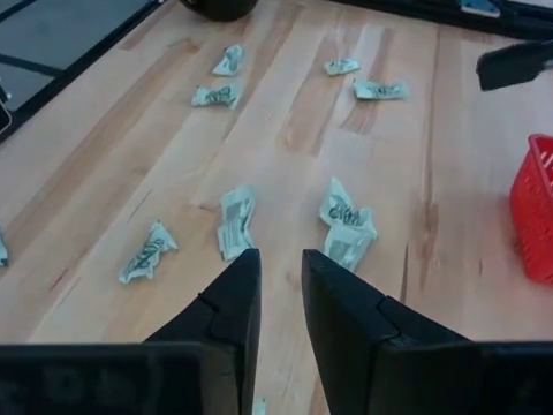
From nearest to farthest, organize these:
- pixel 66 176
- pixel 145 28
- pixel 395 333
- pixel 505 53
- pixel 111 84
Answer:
1. pixel 395 333
2. pixel 505 53
3. pixel 66 176
4. pixel 111 84
5. pixel 145 28

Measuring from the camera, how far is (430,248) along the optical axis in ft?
0.98

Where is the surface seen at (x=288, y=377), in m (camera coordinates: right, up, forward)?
(0.007, -0.102, 0.228)

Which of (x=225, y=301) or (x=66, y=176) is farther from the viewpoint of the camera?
(x=66, y=176)

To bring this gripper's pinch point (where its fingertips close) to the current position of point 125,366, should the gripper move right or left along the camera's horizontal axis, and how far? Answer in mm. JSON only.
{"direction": "left", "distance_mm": 18}

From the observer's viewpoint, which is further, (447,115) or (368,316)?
(447,115)

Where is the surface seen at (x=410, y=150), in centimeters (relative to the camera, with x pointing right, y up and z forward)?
(12.7, 5.4, 36.7)

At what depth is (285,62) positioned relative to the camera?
0.44m

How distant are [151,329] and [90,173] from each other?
15.2 centimetres

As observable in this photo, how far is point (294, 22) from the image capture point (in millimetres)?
506

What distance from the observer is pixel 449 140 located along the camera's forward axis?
15.03 inches

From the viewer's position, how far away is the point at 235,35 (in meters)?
0.47

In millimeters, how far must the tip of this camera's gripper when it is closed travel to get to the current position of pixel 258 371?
144

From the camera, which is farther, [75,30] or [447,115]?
[75,30]

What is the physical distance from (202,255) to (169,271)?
1.02 inches

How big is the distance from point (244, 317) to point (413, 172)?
1.028 feet

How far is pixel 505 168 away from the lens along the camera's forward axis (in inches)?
14.26

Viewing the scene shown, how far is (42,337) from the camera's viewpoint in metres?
0.23

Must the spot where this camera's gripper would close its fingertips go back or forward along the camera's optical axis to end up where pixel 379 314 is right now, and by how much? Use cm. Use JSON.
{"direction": "back", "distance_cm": 3.9}

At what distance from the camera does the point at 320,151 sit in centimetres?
35.4

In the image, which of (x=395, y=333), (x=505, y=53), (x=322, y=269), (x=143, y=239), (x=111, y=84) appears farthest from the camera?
(x=111, y=84)

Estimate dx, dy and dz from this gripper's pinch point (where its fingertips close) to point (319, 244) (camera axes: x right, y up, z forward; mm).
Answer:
(29, -10, 180)

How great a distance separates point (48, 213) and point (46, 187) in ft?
0.10

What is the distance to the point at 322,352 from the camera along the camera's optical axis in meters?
0.09

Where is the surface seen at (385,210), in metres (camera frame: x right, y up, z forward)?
(0.089, -0.002, 0.317)

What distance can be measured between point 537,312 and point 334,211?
0.16 metres

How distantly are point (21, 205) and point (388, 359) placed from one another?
12.35 inches
